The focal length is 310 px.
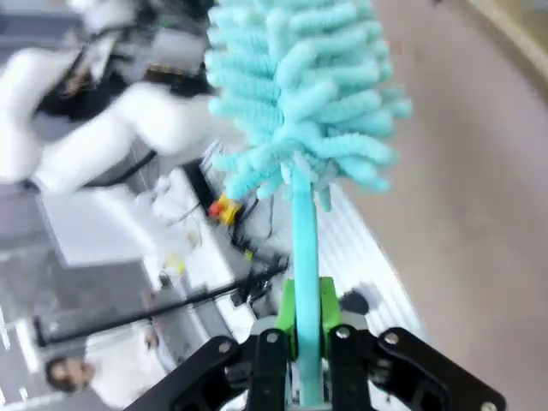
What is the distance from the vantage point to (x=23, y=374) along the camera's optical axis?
1.535m

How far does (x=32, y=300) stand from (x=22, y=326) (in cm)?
24.8

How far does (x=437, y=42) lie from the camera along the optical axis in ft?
1.302

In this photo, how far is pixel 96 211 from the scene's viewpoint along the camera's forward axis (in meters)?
0.930

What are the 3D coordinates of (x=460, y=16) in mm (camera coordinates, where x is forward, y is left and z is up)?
(356, -307, 315)

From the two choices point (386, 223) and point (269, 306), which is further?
point (269, 306)

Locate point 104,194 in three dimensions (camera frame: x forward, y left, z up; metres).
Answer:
(1.072, 0.618, 0.074)

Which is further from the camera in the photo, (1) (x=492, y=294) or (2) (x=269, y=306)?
(2) (x=269, y=306)

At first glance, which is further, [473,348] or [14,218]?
[14,218]

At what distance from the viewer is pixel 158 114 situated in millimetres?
587

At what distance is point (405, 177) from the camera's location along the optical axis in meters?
0.483

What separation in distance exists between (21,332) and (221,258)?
2027 millimetres

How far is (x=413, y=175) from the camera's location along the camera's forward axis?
471mm

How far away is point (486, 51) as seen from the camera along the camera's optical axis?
1.123ft

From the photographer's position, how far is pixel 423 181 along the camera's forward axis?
461 mm

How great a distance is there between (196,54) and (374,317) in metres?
1.852

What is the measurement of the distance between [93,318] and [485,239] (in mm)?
2610
